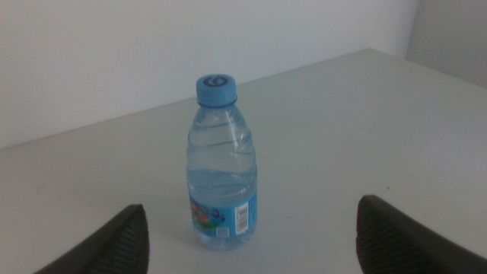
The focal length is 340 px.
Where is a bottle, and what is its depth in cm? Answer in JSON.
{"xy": [232, 205], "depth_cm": 31.1}
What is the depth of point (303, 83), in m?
0.70
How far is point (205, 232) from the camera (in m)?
0.33
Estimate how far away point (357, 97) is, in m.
0.64
